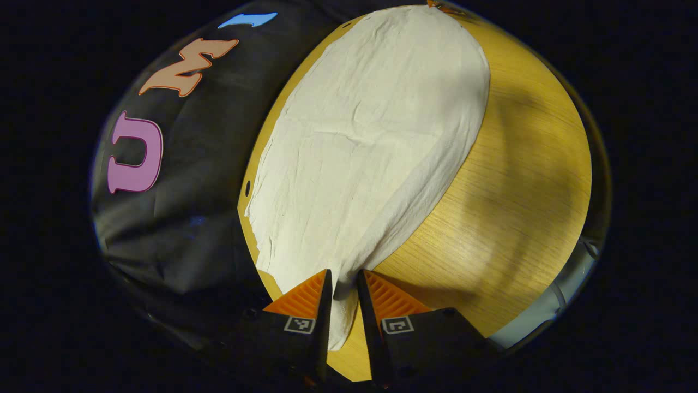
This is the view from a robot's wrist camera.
Need depth of the surface at [247, 257] from the camera. Use millimeters. Tell me briefly.
Answer: Roughly 699 millimetres from the viewpoint.
Tell me if the surface at [314, 184] is nearer to the camera than 100 millimetres. Reply YES or NO.
Answer: NO
What's the camera depth reading for the surface at [475, 230], in millimeters? Tell me briefly.
Answer: It's roughly 91 millimetres from the lens.
Find the distance between the surface at [376, 289] and the camera. Use millimeters. Tell me briefly.
Answer: Roughly 110 millimetres from the viewpoint.
